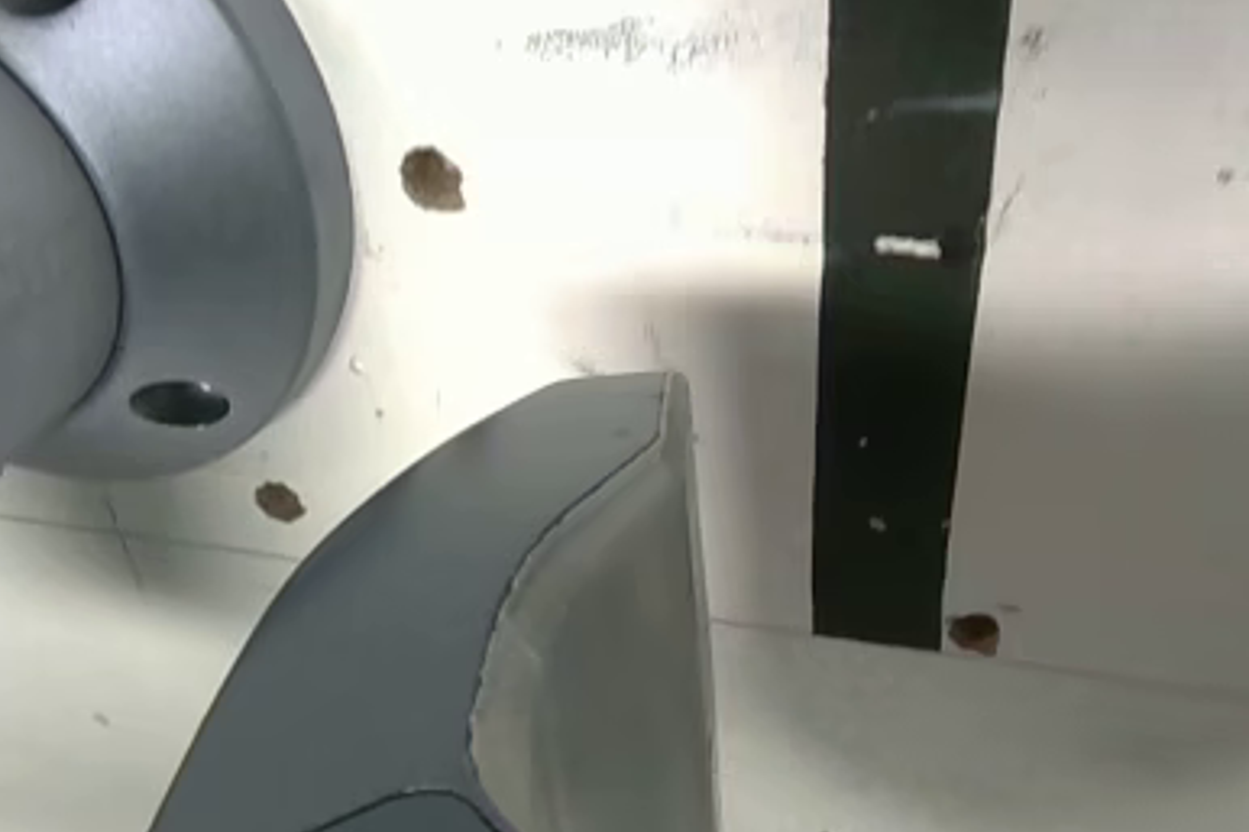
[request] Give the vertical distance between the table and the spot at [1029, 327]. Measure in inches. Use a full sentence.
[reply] Relative to the table, the height of the spot at [1029, 327] is 0.0 inches.
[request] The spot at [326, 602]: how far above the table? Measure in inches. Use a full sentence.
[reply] Measured up from the table, the spot at [326, 602] is at 3.4 inches.
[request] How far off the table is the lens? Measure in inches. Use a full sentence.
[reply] The lens's height over the table is 5.8 inches.
